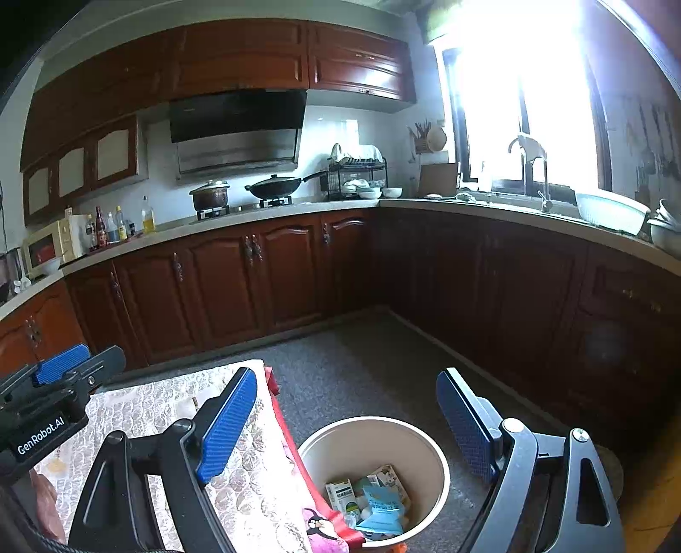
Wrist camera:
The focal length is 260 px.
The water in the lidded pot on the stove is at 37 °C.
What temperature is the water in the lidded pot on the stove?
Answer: 37 °C.
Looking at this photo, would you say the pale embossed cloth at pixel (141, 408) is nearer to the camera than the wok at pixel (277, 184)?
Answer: Yes.
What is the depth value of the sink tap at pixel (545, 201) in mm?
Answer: 904 mm.
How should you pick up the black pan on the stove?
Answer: By its long handle, keeping it level.
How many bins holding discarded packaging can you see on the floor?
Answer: Just one.
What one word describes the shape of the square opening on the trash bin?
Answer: Round
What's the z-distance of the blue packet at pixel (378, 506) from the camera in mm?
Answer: 395 mm.
